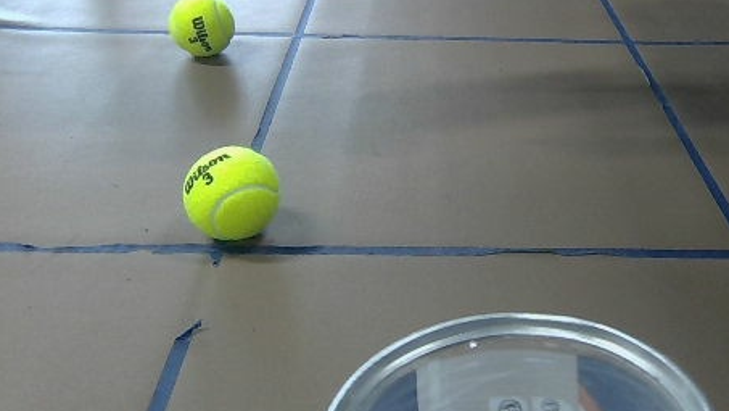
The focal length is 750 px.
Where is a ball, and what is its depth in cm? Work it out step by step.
Pixel: (230, 186)
Opposite edges: (184, 192), (279, 192)
Apparent size = 279 - 184 = 95 px
True size ≈ 6.5 cm
Distance from the camera = focal length × true size / apparent size = 750 × 6.5 / 95 = 51.3 cm
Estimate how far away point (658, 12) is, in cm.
101.0
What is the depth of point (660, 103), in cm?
77.8
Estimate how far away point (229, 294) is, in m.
0.51
